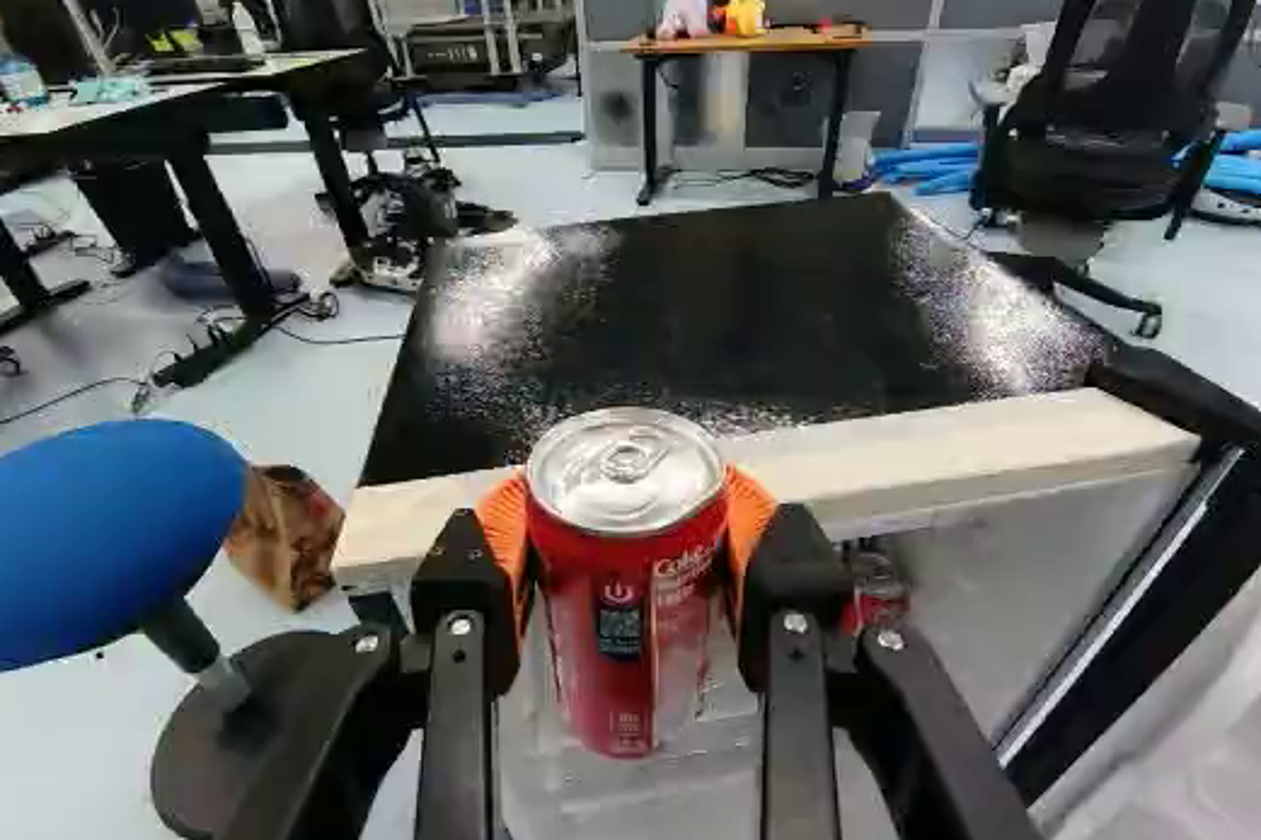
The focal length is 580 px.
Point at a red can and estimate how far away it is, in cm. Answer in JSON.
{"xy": [613, 635], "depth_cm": 16.3}
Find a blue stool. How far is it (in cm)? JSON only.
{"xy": [76, 545], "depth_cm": 54.2}
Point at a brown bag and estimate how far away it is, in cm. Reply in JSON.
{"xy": [279, 543], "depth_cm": 108.1}
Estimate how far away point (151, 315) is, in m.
2.220
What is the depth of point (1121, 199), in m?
1.568
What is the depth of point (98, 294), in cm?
243.0
